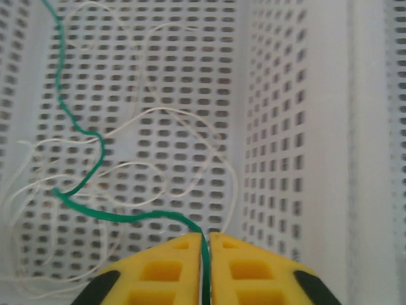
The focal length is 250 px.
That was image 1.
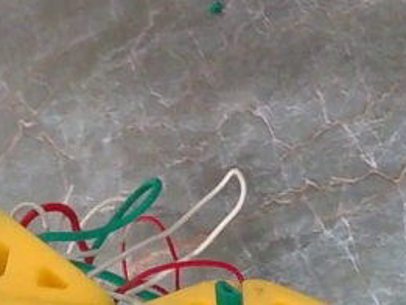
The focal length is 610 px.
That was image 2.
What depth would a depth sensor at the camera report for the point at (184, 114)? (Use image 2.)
Roughly 252 mm from the viewpoint.

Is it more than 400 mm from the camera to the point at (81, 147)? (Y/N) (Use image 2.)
N

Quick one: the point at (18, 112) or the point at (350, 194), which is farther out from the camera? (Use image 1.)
The point at (18, 112), by depth.

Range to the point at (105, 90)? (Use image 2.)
Somewhere near 283 mm.

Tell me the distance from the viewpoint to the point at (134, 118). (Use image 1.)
Approximately 211 mm.

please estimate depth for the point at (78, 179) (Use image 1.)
It's about 209 mm away.

